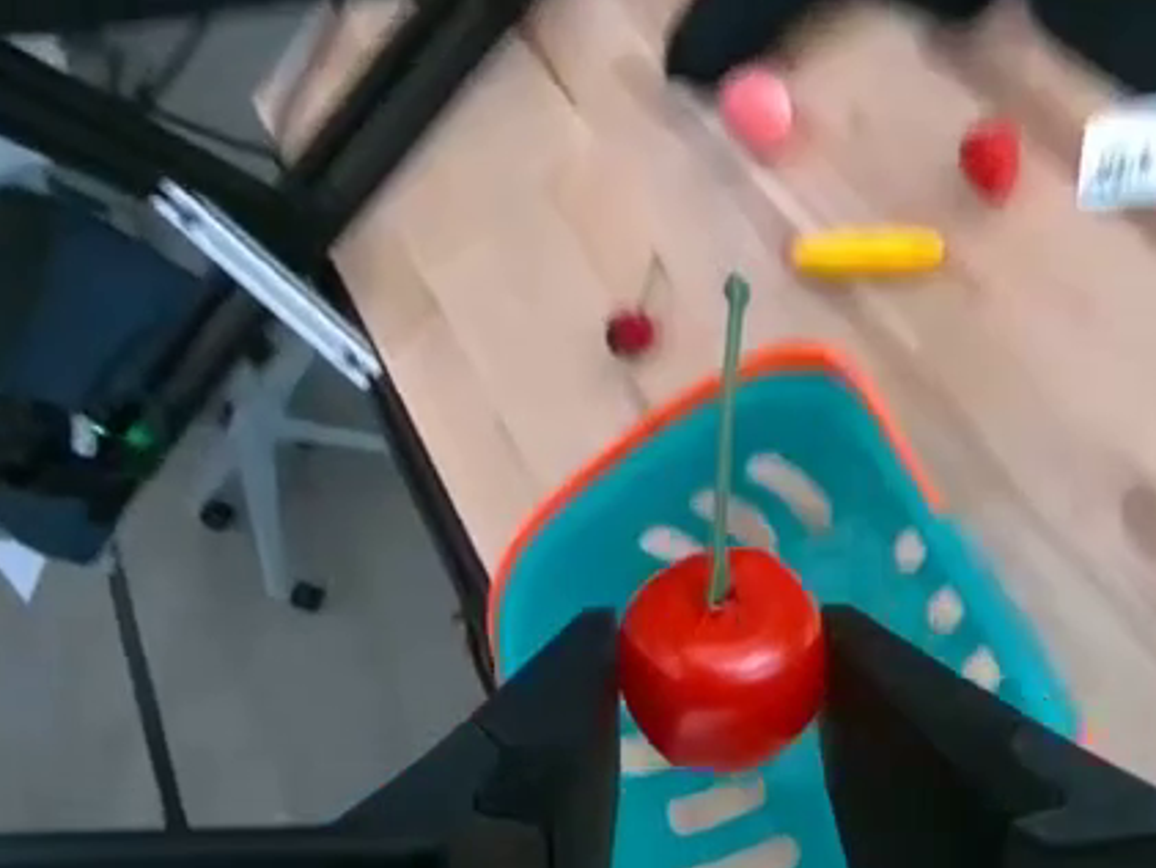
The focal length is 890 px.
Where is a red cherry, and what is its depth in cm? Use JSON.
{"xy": [989, 160], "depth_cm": 34.6}
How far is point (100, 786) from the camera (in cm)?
205.1
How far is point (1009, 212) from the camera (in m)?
0.35
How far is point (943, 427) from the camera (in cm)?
35.3
